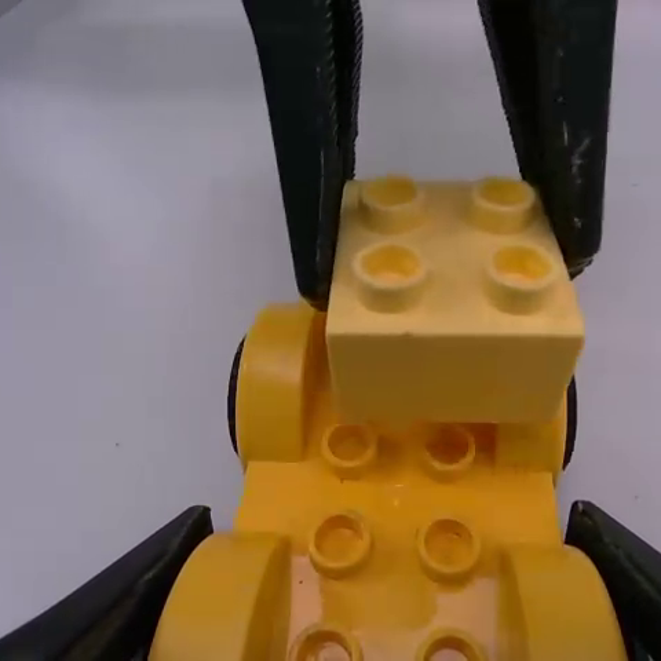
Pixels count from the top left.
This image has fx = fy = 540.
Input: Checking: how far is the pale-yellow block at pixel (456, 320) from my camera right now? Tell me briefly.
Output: Roughly 7.0 centimeters from the viewpoint.
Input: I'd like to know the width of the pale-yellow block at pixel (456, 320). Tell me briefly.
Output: 3.3 centimeters wide.
